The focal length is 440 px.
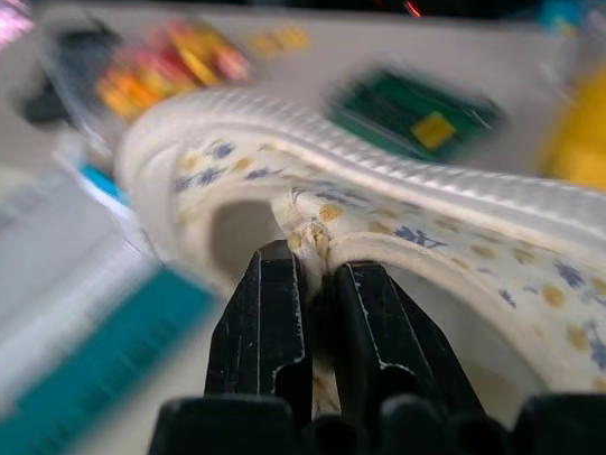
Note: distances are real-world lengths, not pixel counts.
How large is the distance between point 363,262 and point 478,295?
2.4cm

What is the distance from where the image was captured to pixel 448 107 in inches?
17.05

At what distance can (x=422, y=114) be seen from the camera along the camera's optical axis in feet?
1.393

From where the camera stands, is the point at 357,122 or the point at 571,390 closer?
the point at 571,390

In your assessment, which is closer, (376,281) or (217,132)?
(376,281)

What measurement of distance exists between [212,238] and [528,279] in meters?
0.077

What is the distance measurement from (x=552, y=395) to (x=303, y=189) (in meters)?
0.061

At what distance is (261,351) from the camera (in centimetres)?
6.3

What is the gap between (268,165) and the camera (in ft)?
0.363

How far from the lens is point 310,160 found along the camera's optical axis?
107 millimetres

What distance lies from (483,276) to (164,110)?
0.090 metres

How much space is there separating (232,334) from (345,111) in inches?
15.49

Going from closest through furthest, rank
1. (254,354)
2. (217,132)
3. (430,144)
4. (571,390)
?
1. (254,354)
2. (571,390)
3. (217,132)
4. (430,144)

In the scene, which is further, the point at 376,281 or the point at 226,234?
the point at 226,234

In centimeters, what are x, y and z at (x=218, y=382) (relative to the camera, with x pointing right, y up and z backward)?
(-1.2, -2.2, -6.2)

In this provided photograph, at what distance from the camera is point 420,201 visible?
0.323 feet

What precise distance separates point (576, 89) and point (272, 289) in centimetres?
43.5

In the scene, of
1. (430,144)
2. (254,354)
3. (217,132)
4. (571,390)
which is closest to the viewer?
(254,354)

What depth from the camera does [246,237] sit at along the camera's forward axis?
0.392 ft

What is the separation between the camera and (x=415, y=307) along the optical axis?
75 millimetres

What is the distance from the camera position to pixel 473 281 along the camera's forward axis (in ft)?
0.296

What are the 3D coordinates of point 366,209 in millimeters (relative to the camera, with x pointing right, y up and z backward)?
(14, 4, -96)

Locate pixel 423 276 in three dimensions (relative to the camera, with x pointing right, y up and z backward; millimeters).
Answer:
(25, -10, -94)
